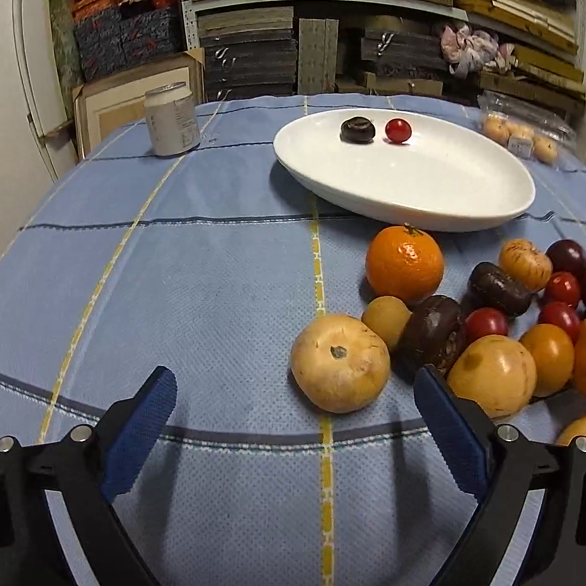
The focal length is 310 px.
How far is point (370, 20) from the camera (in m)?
0.926
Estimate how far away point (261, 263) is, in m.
0.206
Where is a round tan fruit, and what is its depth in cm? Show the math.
Location: (340, 361)
Endpoints: (301, 332), (377, 396)
Span in pixels = sqrt((377 - 301)^2 + (396 - 332)^2) = 99 px
Physical span: about 4.3 cm
Depth = focal length * physical span / span in pixels = 310 * 4.3 / 99 = 13.5 cm
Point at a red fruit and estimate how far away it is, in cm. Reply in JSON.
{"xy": [399, 131], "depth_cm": 32.0}
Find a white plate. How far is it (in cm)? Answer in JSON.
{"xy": [450, 179], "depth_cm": 27.4}
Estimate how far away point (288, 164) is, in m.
0.227
